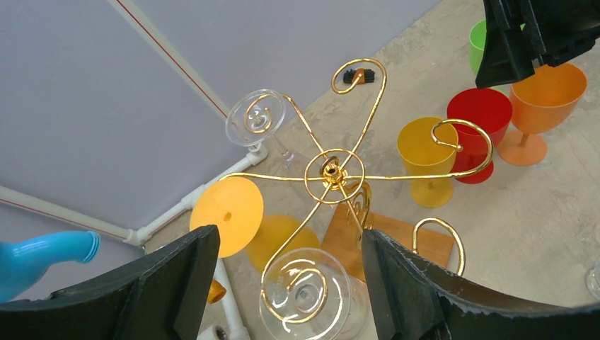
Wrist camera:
distance from the point at (27, 181) to the gold rack located at (334, 172) is roughly 58.6 cm
Of the point at (461, 283) and the gold rack located at (334, 172), the one sitting further away is the gold rack located at (334, 172).
From the viewpoint of this photo, the point at (202, 152) is 69.7 cm away.
Along the camera's viewing axis, the point at (27, 181) is 53.8 cm out.
The point at (499, 200) lies at roughly 51.3 cm from the camera.
The distance from the point at (6, 102) to the point at (202, 152) is 33.0 cm.
From the look of it, the point at (425, 105) is 65.3 cm from the camera.
